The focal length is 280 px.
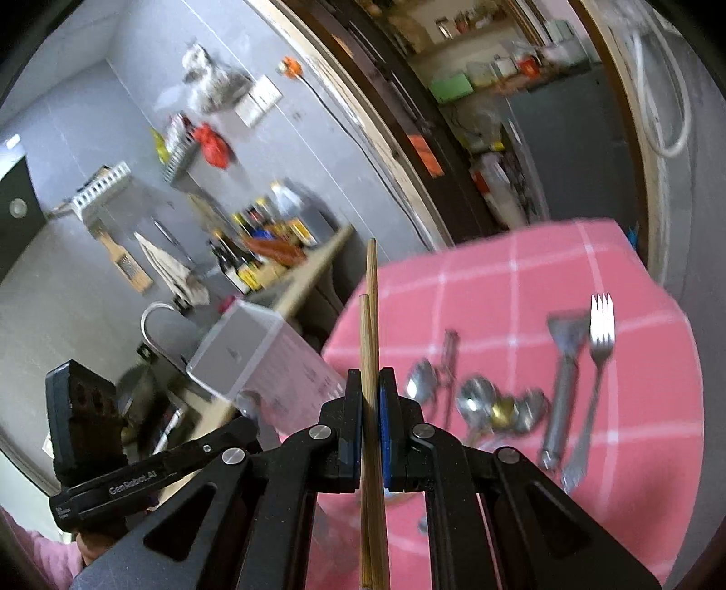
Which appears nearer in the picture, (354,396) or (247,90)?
(354,396)

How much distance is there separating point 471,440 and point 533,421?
0.059 m

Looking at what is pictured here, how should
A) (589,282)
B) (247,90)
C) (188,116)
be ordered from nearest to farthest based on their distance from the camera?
(589,282) → (247,90) → (188,116)

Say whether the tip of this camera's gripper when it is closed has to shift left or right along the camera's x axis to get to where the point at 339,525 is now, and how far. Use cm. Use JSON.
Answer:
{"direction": "left", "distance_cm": 2.5}

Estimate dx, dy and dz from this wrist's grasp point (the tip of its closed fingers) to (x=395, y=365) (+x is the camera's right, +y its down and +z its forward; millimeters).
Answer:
(37, 38, 215)

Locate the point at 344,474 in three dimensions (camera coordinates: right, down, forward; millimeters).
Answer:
(-5, 43, 63)

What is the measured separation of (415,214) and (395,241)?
11.7 cm

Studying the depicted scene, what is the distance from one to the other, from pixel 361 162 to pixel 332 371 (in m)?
0.589

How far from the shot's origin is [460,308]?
1.073 ft

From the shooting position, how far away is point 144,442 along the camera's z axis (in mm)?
474

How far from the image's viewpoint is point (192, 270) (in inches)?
34.25

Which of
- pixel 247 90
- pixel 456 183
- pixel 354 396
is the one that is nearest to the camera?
pixel 354 396

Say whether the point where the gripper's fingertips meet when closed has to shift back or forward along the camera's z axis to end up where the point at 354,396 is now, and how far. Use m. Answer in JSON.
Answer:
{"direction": "back", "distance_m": 0.034}

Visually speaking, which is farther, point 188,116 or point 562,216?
point 562,216

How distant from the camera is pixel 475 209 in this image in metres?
1.437

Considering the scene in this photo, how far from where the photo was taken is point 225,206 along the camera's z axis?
1.007m

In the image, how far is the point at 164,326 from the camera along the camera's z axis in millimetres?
823

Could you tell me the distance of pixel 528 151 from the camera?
763 millimetres

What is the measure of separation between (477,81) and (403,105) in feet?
1.991

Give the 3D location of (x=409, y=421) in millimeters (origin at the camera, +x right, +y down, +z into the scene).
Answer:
(14, 37, 84)

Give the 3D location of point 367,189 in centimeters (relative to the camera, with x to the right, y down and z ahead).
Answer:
(0.9, -33.4, 75.3)

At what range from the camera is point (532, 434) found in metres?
0.179

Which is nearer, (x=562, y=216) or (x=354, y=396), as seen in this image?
(x=354, y=396)

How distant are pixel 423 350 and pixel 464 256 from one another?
15.3 centimetres

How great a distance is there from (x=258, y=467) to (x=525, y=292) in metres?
0.306

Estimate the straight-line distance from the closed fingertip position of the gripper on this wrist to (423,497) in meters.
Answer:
0.154

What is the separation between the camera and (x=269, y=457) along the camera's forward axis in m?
0.067
